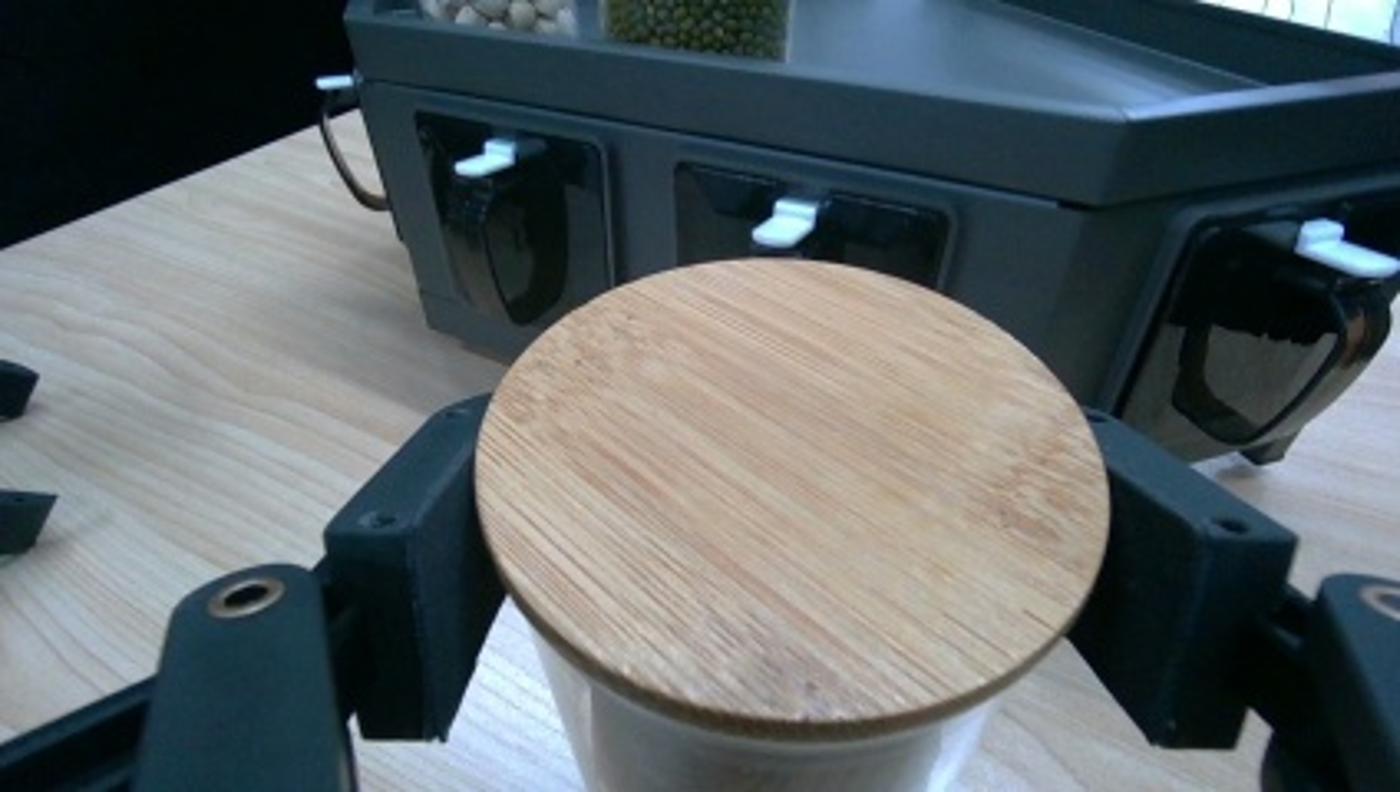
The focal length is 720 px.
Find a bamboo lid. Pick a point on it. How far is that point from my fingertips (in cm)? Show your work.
Where the fingertips would meet: at (754, 436), depth ~ 11.2 cm
Bamboo lid: at (794, 490), depth ~ 6.1 cm
Forward = object depth - fingertip depth = 6.1 - 11.2 = -5.1 cm
Right of the fingertips ~ -0.1 cm
Down from the fingertips ~ 0.2 cm
Distance = sqrt(forward**2 + right**2 + down**2) = sqrt((-5.1)**2 + (-0.1)**2 + 0.2**2) = 5.1 cm
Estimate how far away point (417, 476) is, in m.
0.072
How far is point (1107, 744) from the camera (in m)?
0.203
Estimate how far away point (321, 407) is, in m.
0.318
